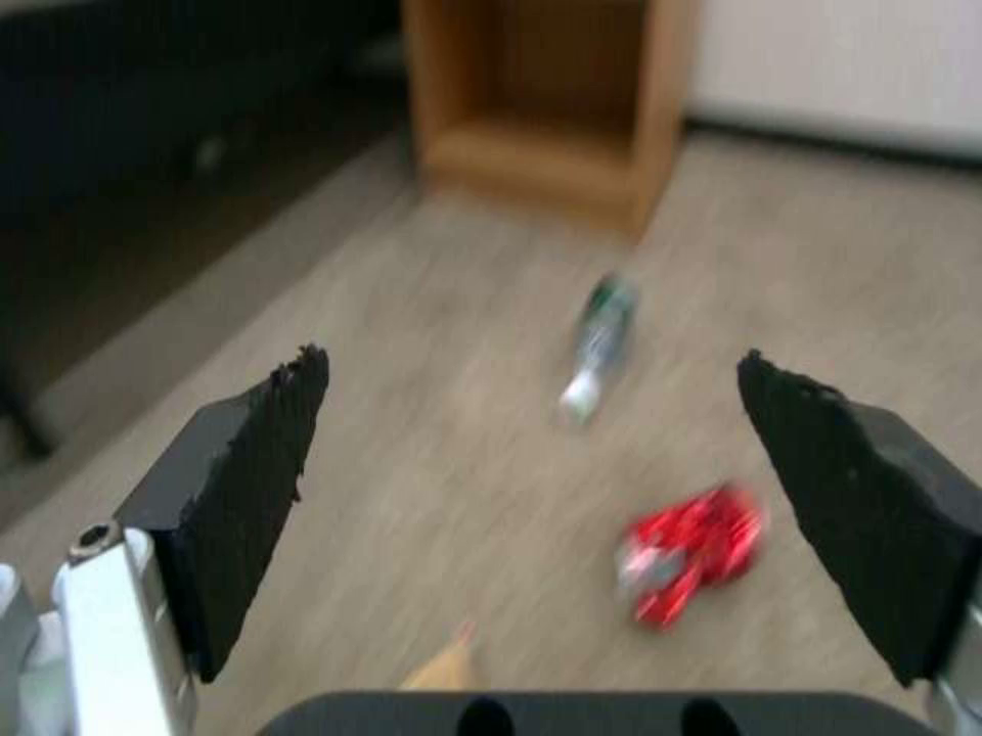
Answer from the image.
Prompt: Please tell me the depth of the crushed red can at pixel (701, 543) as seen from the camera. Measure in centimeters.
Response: Estimated at 39.9cm.

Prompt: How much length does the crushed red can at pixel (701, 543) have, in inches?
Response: I'd say 4.9in.

